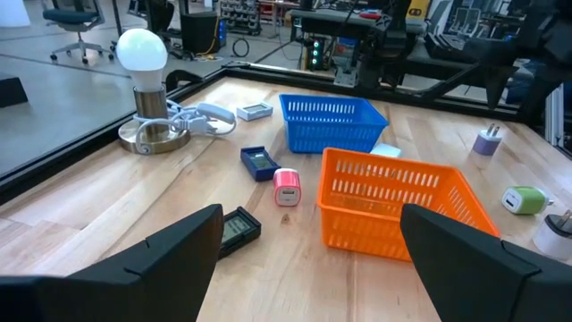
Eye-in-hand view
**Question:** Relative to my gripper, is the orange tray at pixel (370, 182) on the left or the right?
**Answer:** right

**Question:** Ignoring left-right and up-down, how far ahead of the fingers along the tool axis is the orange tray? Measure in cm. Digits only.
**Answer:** 20.4

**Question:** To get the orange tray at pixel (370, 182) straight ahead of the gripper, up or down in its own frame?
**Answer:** down

